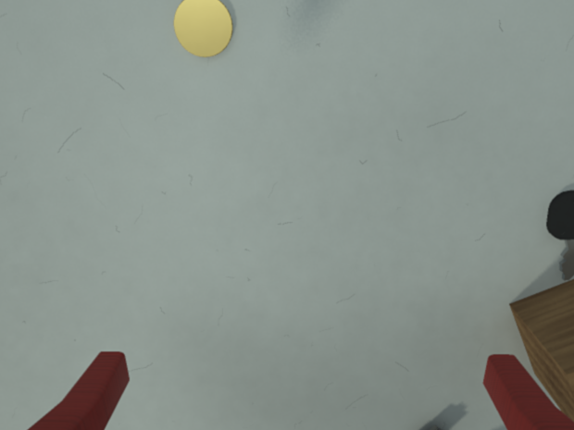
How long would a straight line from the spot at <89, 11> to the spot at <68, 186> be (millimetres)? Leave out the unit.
70
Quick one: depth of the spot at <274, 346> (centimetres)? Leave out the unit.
21.7
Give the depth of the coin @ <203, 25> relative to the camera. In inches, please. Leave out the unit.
6.3
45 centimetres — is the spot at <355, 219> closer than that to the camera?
Yes.
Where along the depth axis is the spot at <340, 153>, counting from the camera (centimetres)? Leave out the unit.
18.0
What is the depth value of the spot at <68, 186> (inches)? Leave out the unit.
7.3
